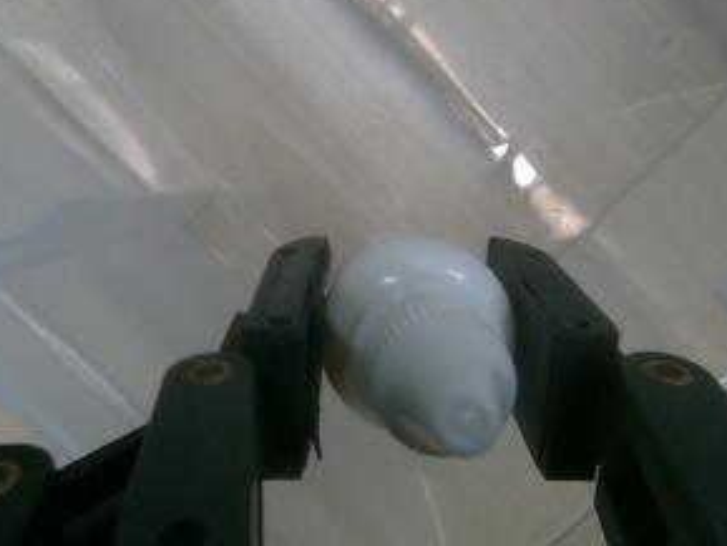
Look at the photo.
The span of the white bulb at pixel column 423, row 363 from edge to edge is 2.8 centimeters.
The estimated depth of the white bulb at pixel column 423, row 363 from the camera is 7.0 centimeters.
